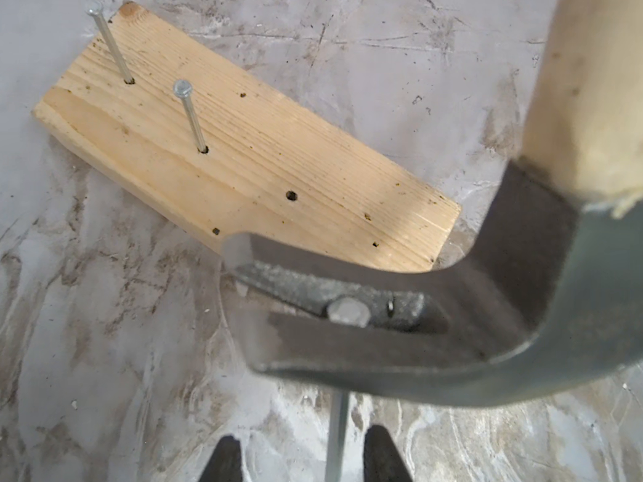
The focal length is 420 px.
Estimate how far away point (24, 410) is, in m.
0.20
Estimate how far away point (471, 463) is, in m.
0.20
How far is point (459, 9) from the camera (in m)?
0.27
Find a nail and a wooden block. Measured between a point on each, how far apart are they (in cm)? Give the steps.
Nail: pixel (95, 12), depth ~ 20.8 cm
Wooden block: pixel (289, 181), depth ~ 19.5 cm
Gap across the image ~ 12.6 cm
Depth gap = 20.8 - 19.5 = 1.3 cm
Distance = sqrt(gap across the image**2 + depth gap**2) = sqrt(12.6**2 + 1.3**2) = 12.7 cm
